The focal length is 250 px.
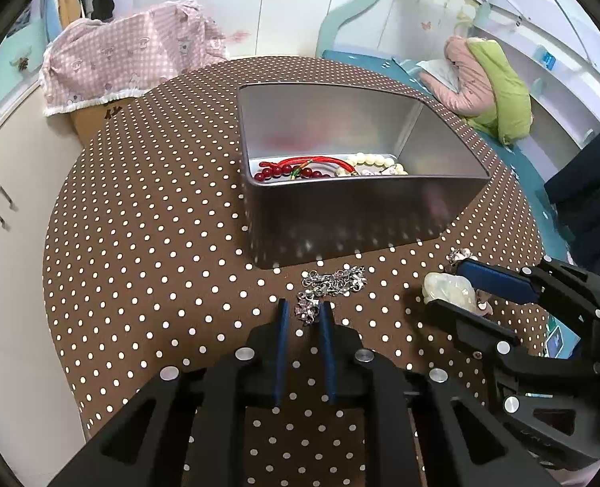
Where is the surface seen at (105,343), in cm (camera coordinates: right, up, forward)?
(-11.4, -5.8, 10.0)

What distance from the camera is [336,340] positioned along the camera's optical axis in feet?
0.279

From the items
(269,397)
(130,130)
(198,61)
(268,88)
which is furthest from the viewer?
(198,61)

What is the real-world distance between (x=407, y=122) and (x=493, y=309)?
16.7cm

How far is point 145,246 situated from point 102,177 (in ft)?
0.344

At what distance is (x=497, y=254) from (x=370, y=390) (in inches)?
7.75

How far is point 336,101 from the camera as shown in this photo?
14.9 centimetres

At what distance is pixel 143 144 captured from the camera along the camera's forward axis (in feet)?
0.613

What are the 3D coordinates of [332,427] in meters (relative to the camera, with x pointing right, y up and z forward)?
(0.016, -0.093, 0.098)

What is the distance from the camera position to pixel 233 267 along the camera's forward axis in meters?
0.138

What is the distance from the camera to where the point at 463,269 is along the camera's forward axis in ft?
0.424

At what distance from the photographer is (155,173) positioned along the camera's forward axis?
169 mm

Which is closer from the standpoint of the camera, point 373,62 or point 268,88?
point 268,88

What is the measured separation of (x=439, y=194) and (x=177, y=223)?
0.159 metres

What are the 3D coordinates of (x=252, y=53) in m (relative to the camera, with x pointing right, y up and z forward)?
(-0.294, 1.155, 1.130)

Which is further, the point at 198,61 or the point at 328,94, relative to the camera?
the point at 198,61

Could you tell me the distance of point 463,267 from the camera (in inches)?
5.07

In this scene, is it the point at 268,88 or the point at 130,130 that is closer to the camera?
the point at 268,88

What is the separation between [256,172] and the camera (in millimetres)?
173

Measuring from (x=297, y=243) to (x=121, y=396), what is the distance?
5.23 inches

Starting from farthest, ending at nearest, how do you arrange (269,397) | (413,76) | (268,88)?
1. (413,76)
2. (268,88)
3. (269,397)

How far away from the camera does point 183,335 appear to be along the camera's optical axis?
0.113 m

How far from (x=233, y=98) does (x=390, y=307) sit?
10.37 inches
